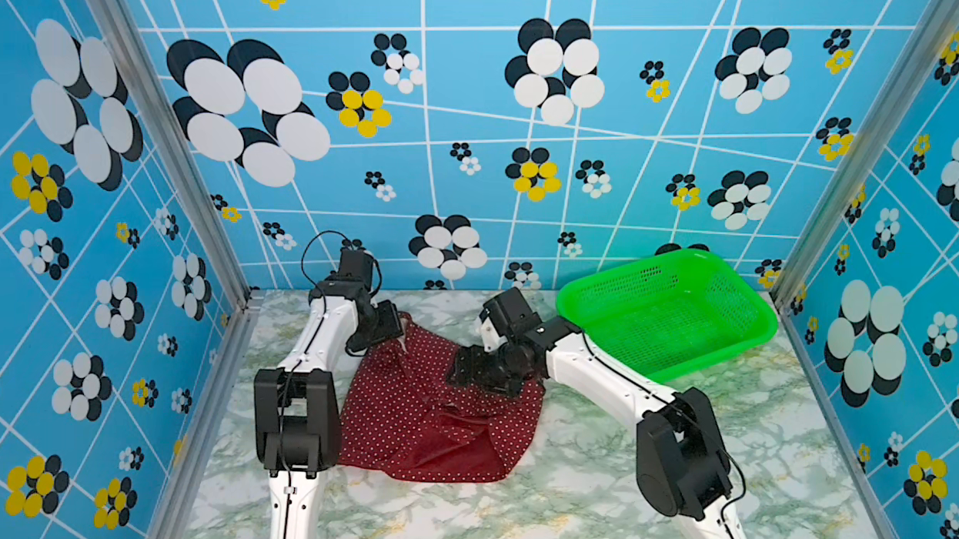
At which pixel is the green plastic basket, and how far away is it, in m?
(667, 314), 1.186 m
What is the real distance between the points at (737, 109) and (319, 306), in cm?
75.6
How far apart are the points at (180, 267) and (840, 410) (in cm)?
127.6
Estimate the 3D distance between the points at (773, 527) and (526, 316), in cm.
52.2
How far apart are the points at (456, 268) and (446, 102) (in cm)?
36.6
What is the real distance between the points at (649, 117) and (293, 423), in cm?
75.6
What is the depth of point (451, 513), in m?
0.93
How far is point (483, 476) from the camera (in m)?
0.96
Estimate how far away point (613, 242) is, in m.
1.17
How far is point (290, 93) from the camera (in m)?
0.93
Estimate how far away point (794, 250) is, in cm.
116.7
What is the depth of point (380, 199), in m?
1.10
